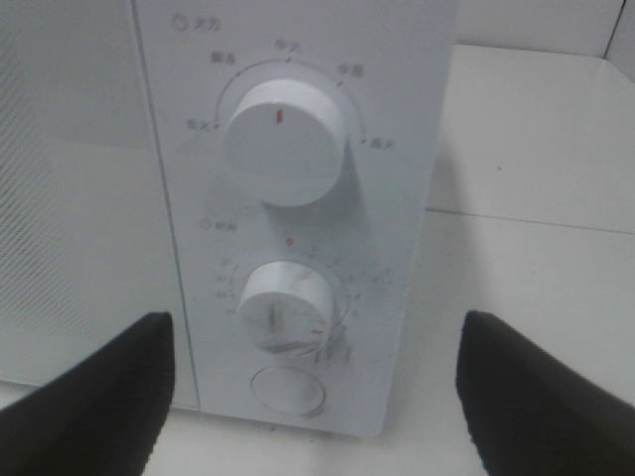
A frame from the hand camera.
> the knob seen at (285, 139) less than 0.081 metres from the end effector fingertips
Yes
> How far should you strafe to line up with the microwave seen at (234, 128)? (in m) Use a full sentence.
I need to move sideways to line up with the microwave seen at (234, 128), and the move is 0.023 metres to the left.
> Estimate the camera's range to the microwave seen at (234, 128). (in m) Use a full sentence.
In camera coordinates, the microwave seen at (234, 128) has a depth of 0.145 metres.
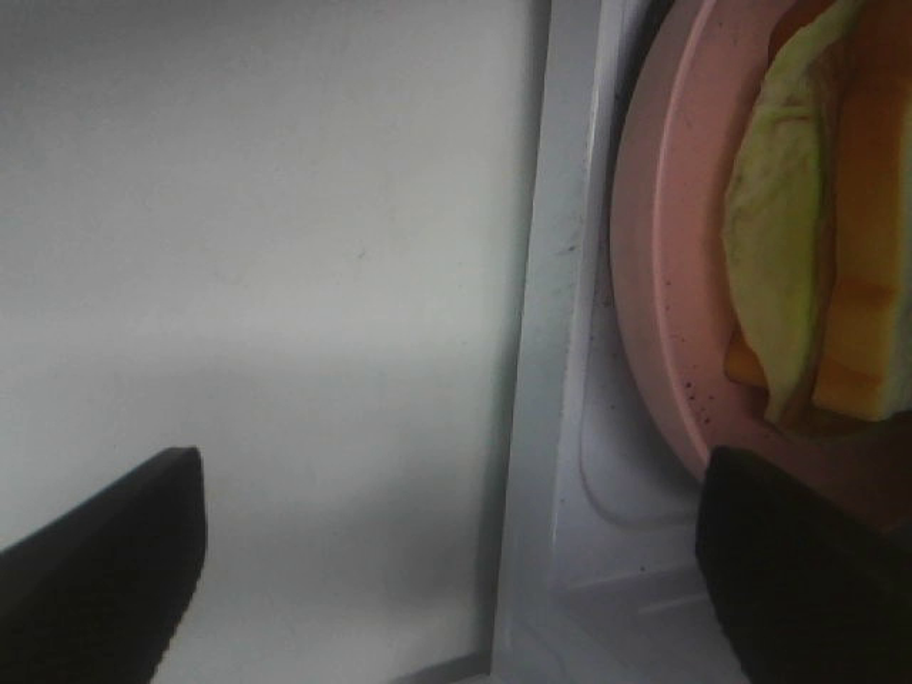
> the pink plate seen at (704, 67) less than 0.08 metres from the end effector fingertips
No
